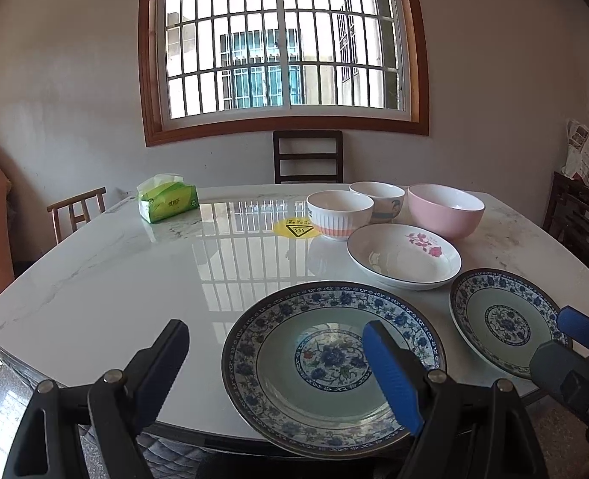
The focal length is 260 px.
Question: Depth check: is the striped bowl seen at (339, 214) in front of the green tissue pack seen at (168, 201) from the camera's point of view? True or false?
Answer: True.

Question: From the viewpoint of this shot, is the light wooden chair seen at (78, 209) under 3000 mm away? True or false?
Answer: True.

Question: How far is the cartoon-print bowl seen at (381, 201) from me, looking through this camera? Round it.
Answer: 45 cm.

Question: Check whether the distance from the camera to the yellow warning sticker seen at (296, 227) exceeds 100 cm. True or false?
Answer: False.

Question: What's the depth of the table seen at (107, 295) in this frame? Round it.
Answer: 30 cm.

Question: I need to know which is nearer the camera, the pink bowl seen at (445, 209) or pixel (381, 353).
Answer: Pixel (381, 353).

